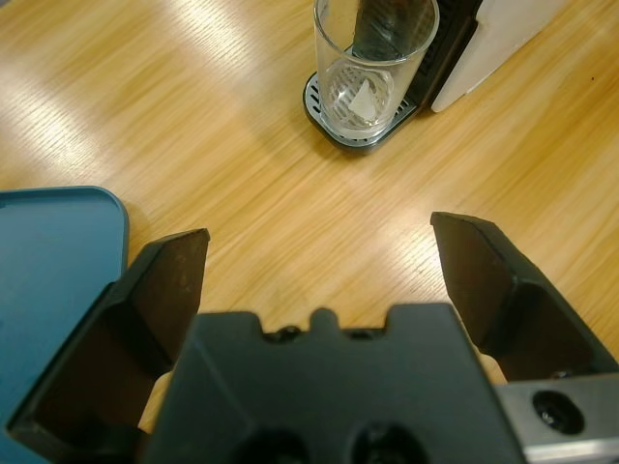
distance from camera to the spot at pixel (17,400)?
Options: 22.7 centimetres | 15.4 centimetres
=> 22.7 centimetres
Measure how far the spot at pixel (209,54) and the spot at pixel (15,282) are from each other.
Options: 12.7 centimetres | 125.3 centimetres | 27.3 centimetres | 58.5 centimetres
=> 27.3 centimetres
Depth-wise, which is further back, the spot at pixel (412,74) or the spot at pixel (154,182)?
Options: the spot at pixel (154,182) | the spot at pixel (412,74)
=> the spot at pixel (154,182)
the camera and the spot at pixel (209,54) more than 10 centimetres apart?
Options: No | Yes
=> Yes
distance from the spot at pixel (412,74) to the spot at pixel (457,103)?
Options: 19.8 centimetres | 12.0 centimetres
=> 12.0 centimetres
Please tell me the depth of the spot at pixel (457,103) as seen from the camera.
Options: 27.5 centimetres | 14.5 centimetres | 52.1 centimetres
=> 27.5 centimetres
